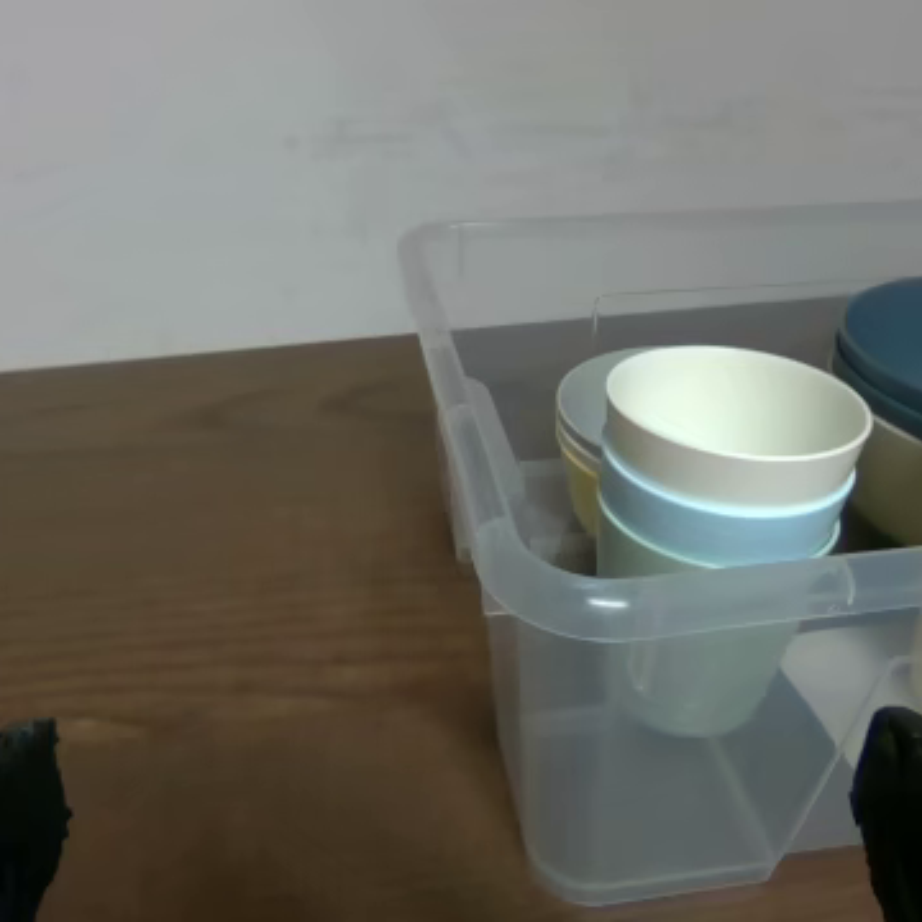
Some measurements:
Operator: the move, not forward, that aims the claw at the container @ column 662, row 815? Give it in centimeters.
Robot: right: 6.2 centimetres / down: 11.8 centimetres
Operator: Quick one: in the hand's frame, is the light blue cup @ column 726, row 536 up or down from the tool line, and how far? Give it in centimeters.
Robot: down: 4.9 centimetres
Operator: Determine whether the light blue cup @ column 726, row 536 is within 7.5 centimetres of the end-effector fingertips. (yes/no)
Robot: no
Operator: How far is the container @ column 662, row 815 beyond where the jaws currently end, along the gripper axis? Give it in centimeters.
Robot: 9.3 centimetres
